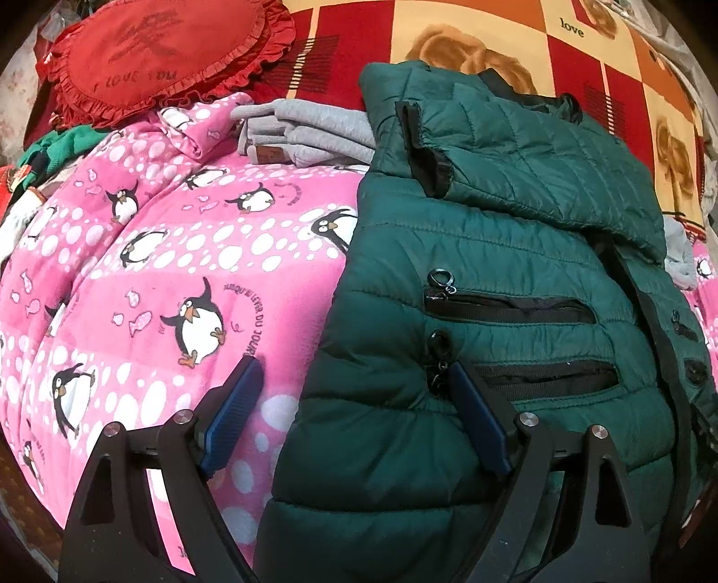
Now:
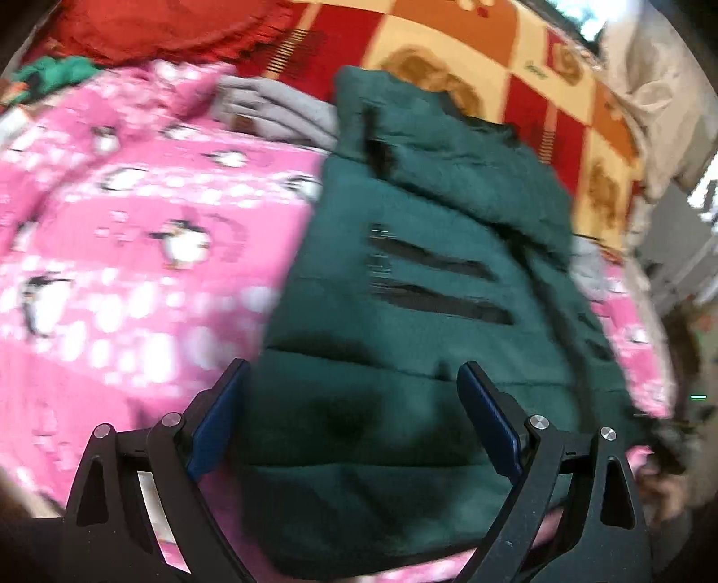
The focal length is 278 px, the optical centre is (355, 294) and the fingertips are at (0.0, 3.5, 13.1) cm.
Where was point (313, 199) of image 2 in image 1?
[347, 245]
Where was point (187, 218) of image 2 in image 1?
[201, 293]
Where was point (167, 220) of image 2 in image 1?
[179, 300]
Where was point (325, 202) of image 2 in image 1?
[363, 247]
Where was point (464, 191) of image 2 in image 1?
[537, 192]
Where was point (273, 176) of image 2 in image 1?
[302, 216]
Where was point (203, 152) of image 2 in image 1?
[226, 198]
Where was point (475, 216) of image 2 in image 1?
[556, 224]
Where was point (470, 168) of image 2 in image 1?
[538, 160]
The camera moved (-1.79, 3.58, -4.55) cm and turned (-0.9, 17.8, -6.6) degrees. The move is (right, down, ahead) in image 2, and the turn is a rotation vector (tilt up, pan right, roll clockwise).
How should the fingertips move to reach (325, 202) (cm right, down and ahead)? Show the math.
In image 1: (363, 247)
Lens distortion: small
Without the rotation = (363, 247) rotated by (0.9, -17.8, 6.6) degrees = (281, 237)
Parallax in x = 281 − 325 = -44 px
Pixels from centre = 281 − 355 = -74 px
Depth = (focal length × move right − pixels from centre × move ahead) ÷ parallax = (278 × (-1.79) − (-74) × (-4.55)) ÷ (-44) = (-497.62 − 336.7) ÷ (-44) = -834.32 ÷ (-44) = 19.0 cm
Right of the camera ≈ -2.1 cm
Down from the camera ≈ -6.5 cm
From the fingertips = (right, down, depth) − fingertips = (-2.1, -6.5, 19.0) − (0.0, 3.5, 13.1) = (-2.1, -10.0, 5.9) cm
Between the fingers? no
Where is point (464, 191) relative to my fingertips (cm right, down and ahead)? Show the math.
In image 1: (537, 192)
Lens distortion: large, but it has little effect on this depth
Without the rotation = (537, 192) rotated by (0.9, -17.8, 6.6) degrees = (441, 216)
Parallax in y = 216 − 191 = 25 px
Pixels from centre = 216 − 294 = -78 px
Depth = (focal length × move down − pixels from centre × move ahead) ÷ parallax = (278 × 3.58 − (-78) × (-4.55)) ÷ 25 = (995.24 − 354.9) ÷ 25 = 640.34 ÷ 25 = 25.6 cm
Right of the camera ≈ 11.3 cm
Down from the camera ≈ -10.6 cm
From the fingertips = (right, down, depth) − fingertips = (11.3, -10.6, 25.6) − (0.0, 3.5, 13.1) = (11.3, -14.1, 12.5) cm
Between the fingers? no
